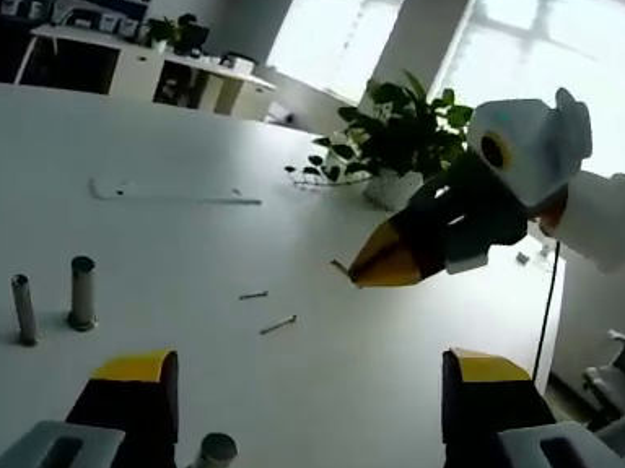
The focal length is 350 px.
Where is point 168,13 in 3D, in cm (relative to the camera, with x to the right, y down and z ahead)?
(-217.0, -327.8, 408.4)

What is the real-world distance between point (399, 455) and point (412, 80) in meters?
0.82

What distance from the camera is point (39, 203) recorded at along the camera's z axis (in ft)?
1.07

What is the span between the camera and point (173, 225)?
0.43m

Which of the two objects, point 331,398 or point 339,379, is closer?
point 331,398

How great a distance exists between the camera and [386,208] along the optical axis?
2.951 ft

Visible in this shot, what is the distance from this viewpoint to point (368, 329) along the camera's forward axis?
16.34 inches

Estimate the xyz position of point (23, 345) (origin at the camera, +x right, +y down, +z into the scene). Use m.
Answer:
(-0.223, 0.094, 0.189)

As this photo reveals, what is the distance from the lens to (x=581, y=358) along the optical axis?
5.670 ft

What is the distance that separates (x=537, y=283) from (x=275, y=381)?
97.8 cm

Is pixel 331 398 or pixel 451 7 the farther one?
pixel 451 7

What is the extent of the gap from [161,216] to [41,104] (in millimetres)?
511

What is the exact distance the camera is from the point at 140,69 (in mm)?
2317

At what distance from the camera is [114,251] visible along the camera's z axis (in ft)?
1.10

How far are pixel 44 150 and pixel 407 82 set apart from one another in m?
2.74

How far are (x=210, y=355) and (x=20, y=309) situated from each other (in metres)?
0.17

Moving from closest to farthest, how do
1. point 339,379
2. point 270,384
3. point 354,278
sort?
point 354,278 < point 270,384 < point 339,379

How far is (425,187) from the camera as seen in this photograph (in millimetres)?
258

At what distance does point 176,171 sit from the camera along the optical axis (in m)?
0.58

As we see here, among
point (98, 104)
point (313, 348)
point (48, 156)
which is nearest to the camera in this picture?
point (313, 348)

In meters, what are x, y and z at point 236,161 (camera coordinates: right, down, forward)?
(-0.169, -0.161, 0.747)

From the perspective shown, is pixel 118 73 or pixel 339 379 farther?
pixel 118 73

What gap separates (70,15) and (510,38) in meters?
5.23
